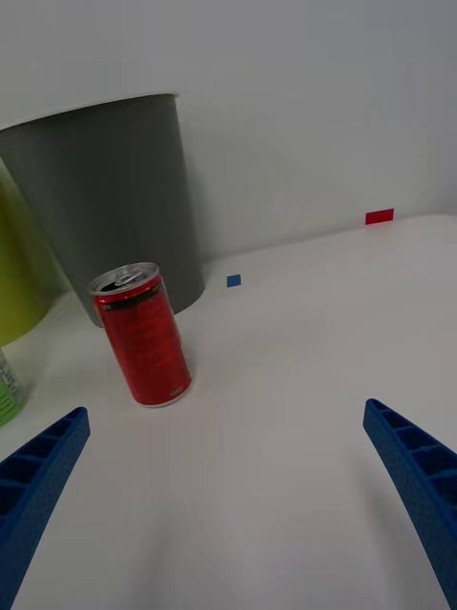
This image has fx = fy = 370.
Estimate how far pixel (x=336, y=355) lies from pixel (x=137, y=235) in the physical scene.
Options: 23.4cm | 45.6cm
23.4cm
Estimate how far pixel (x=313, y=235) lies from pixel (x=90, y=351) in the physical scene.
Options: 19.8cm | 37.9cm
37.9cm
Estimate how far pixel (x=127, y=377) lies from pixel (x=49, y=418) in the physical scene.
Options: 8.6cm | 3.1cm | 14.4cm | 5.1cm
8.6cm
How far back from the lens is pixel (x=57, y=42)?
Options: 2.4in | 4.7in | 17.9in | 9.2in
17.9in
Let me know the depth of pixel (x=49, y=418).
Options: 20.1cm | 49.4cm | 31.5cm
31.5cm
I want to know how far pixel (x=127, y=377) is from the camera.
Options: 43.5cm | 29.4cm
29.4cm
